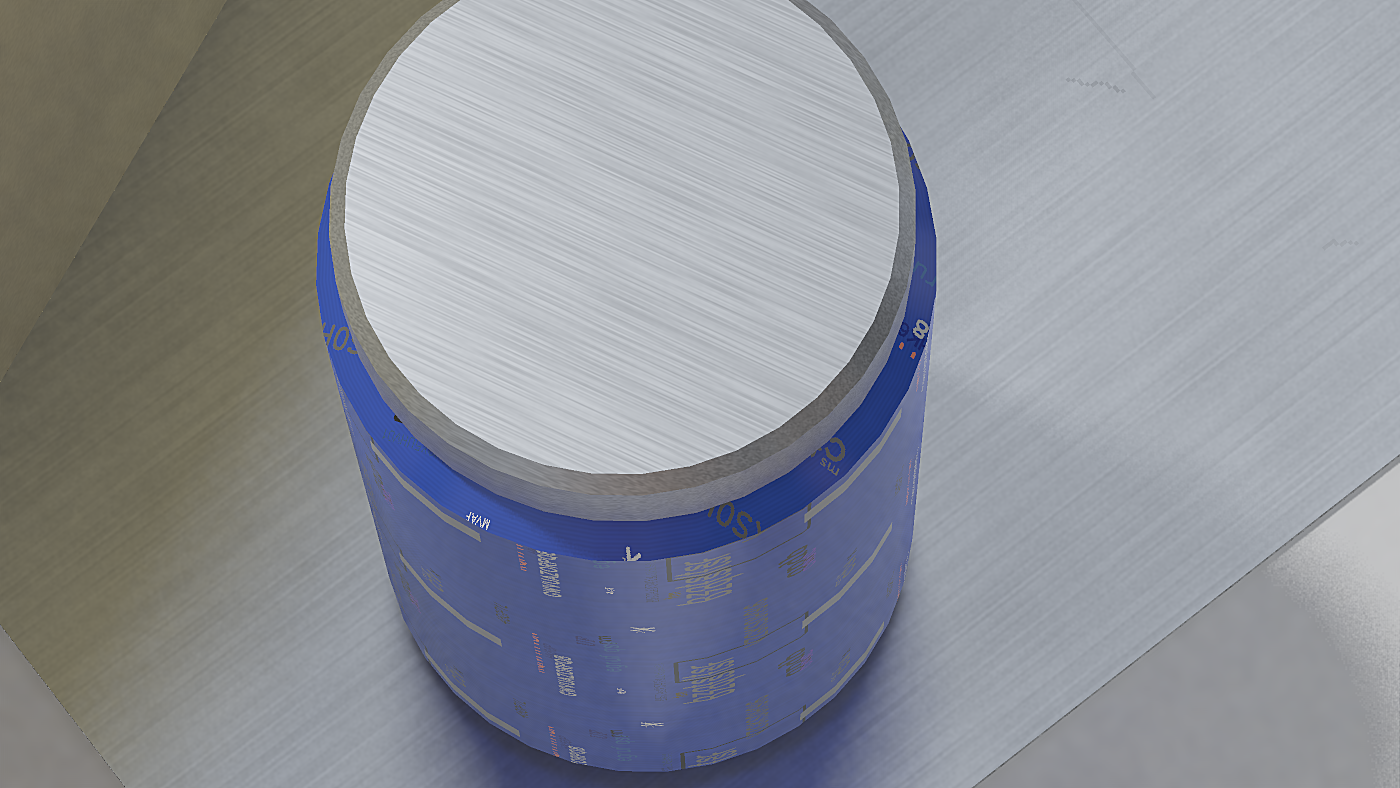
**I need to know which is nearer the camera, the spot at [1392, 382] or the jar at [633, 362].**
The jar at [633, 362]

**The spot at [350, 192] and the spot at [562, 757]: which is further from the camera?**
The spot at [562, 757]

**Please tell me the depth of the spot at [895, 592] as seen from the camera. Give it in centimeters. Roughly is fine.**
72 cm

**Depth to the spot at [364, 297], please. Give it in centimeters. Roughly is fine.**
61 cm

